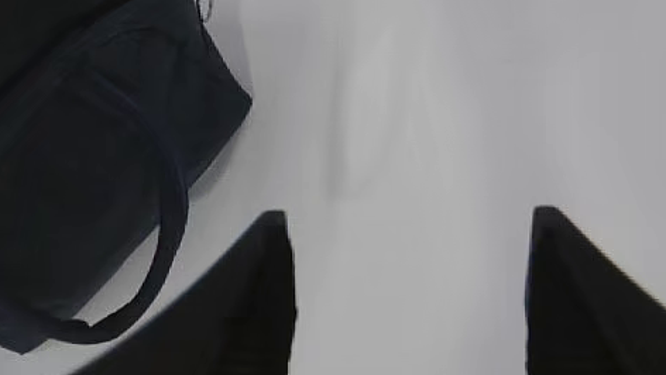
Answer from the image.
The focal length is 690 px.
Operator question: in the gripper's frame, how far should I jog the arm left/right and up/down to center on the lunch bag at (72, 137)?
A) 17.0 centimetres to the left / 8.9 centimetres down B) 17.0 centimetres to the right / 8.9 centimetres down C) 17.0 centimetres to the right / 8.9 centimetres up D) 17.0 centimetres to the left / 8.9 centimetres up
A
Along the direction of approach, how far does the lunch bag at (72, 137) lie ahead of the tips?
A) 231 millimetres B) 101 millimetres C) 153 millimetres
A
